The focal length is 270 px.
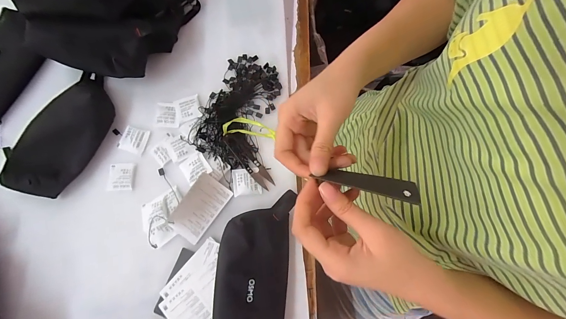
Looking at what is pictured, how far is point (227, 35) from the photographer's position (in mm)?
453

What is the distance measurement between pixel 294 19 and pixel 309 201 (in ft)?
1.208

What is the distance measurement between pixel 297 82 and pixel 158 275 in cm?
35.0

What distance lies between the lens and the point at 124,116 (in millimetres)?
423

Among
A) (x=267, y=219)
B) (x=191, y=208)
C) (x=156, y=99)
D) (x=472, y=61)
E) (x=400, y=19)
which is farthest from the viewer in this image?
(x=156, y=99)

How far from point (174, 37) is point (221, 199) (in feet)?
0.841

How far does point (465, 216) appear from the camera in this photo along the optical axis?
0.780ft

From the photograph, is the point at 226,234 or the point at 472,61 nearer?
the point at 472,61

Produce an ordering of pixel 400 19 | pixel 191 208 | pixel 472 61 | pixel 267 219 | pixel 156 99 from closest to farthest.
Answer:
pixel 472 61, pixel 400 19, pixel 267 219, pixel 191 208, pixel 156 99

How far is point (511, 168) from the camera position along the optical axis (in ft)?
0.644

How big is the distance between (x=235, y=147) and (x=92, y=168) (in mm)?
218

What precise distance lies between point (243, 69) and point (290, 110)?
22.6 centimetres

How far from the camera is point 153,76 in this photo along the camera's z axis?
437mm

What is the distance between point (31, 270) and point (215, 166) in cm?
28.8

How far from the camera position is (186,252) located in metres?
0.379

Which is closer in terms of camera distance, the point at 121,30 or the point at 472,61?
the point at 472,61

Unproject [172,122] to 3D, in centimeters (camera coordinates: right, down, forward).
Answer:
(-17.3, -5.7, 42.3)

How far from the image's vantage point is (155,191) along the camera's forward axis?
40.2cm

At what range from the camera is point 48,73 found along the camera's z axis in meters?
0.428

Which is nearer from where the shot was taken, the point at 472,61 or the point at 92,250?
the point at 472,61

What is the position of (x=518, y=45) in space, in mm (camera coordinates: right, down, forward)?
(160, -77, 184)

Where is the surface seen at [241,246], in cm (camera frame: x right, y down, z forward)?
(-5.1, 10.6, 33.2)

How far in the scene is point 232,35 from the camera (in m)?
0.454
